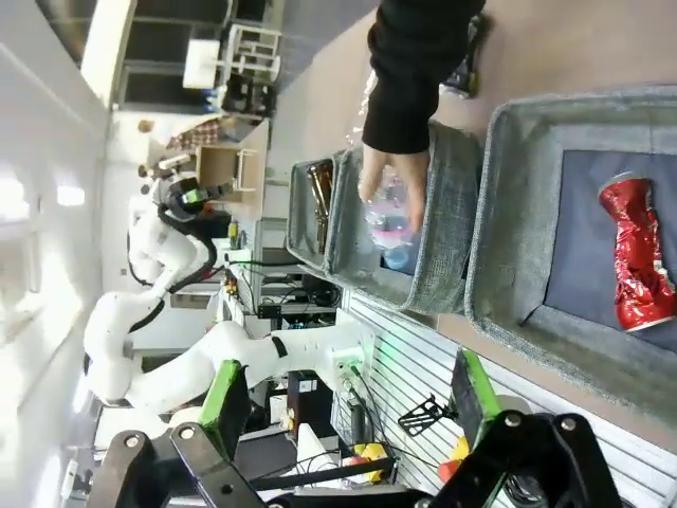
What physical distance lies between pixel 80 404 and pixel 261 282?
3.145m

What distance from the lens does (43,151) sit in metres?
2.657

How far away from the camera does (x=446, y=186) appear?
392mm

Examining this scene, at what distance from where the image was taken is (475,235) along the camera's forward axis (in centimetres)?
35.0

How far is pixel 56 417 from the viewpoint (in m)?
2.735

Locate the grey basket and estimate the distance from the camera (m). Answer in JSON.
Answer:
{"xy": [497, 202], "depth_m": 0.353}

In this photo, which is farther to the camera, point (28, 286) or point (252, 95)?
point (252, 95)

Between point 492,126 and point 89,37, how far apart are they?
6013 millimetres

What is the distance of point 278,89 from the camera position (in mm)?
4319

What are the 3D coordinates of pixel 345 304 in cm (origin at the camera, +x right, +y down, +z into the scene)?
(1.7, 12.7, 113.0)

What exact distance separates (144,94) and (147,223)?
5114 millimetres

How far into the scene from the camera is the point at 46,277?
2.870 metres

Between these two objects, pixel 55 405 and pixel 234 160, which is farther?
pixel 55 405

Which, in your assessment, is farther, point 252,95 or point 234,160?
point 252,95

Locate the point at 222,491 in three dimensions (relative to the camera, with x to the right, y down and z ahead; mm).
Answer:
(-27, 53, 75)

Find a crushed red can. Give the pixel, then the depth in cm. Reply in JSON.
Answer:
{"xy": [637, 255], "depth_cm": 23.7}

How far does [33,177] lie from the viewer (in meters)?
2.504

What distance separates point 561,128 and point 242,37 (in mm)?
5103

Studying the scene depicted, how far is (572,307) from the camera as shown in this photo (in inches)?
12.87
